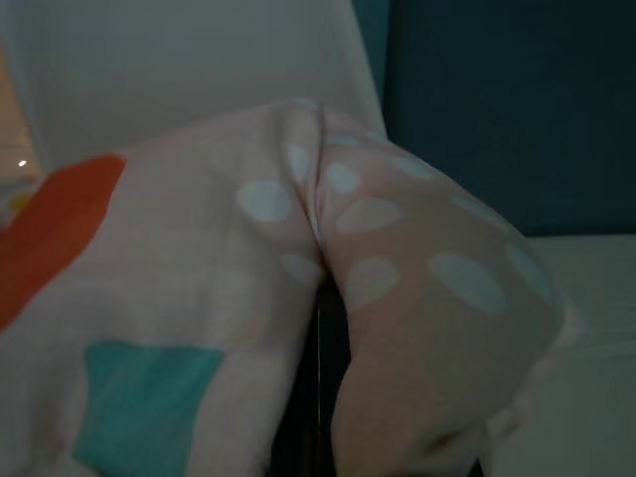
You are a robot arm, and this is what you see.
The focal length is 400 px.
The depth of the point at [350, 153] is 11cm.
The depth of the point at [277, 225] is 9cm.
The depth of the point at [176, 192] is 9cm.
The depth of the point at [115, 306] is 7cm.
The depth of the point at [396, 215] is 9cm.
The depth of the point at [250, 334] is 7cm.
